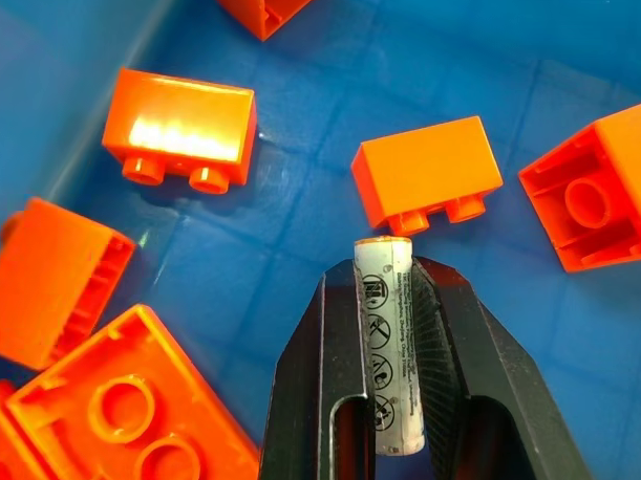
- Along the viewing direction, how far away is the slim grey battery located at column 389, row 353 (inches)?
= 3.6
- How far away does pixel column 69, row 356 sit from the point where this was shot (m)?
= 0.087
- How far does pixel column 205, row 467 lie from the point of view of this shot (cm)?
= 8.8
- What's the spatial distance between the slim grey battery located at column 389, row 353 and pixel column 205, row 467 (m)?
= 0.047
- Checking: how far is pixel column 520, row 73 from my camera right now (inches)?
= 5.1
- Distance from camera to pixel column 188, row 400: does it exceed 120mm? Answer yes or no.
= No
